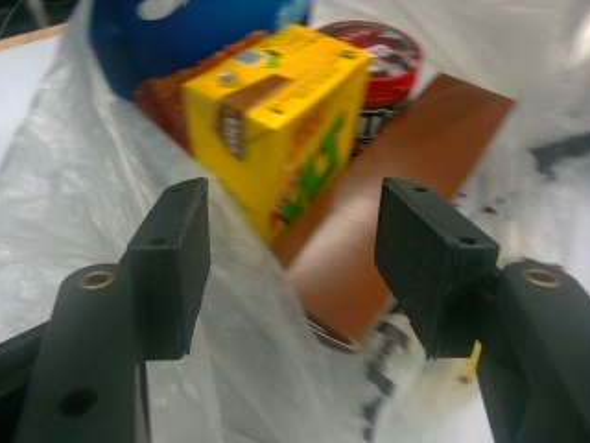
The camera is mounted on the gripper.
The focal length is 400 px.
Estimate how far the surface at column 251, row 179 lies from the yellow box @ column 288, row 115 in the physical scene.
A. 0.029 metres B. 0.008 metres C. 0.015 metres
A
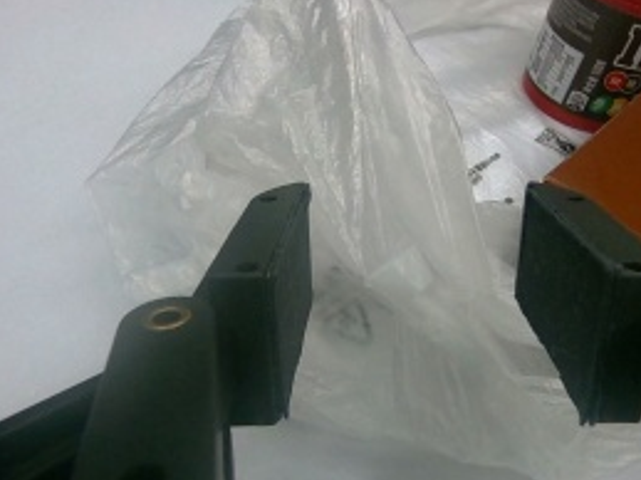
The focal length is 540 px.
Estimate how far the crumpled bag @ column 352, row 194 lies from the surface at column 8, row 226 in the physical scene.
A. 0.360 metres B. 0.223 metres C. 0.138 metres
C
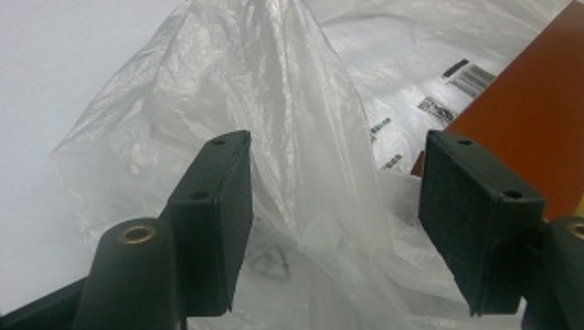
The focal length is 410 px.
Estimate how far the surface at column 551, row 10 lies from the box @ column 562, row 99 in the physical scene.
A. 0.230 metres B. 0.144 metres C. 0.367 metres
B
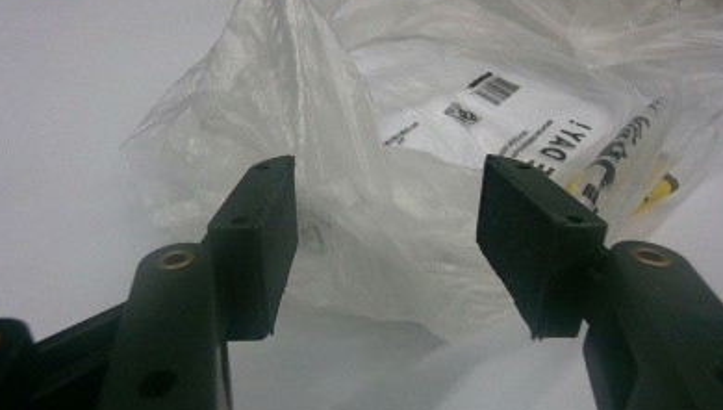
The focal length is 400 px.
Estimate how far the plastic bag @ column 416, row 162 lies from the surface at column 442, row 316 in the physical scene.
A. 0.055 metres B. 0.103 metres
A
